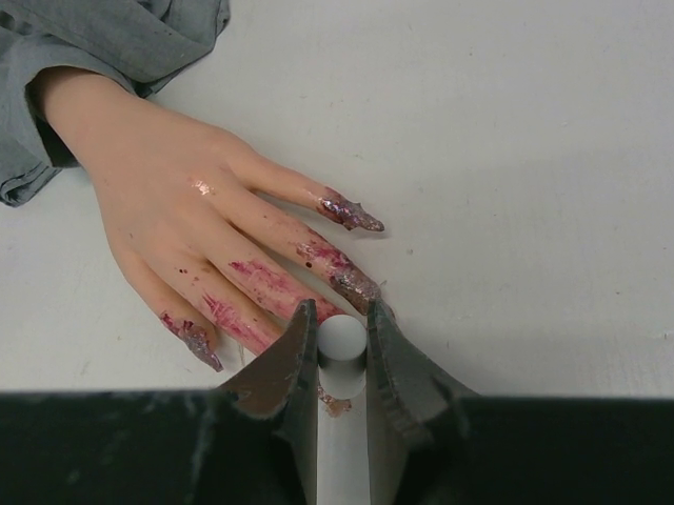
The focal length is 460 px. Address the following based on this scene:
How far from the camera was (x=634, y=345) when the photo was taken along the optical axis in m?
0.14

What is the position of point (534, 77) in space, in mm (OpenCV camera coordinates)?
(86, -76, 195)

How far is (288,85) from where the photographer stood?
252mm

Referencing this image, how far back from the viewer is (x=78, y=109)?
22.7 cm

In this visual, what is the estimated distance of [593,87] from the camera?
0.18 metres

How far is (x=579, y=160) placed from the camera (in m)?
0.17

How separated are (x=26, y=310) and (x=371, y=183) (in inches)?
8.54

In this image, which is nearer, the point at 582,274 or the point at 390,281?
the point at 582,274

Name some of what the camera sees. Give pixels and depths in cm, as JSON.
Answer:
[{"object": "white brush cap", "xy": [341, 339], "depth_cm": 13.0}]

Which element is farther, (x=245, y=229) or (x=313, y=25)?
(x=313, y=25)

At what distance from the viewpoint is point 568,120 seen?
182mm

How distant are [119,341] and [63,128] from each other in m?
0.11

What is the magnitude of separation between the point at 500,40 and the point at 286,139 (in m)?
0.11

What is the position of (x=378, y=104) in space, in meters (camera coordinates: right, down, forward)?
(0.021, -0.072, 0.223)

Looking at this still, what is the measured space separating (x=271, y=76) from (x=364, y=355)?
0.621 ft

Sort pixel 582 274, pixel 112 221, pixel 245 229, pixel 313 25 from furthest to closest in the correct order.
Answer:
pixel 313 25, pixel 112 221, pixel 245 229, pixel 582 274

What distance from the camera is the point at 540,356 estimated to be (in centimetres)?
15.5

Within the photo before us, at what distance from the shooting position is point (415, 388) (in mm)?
77
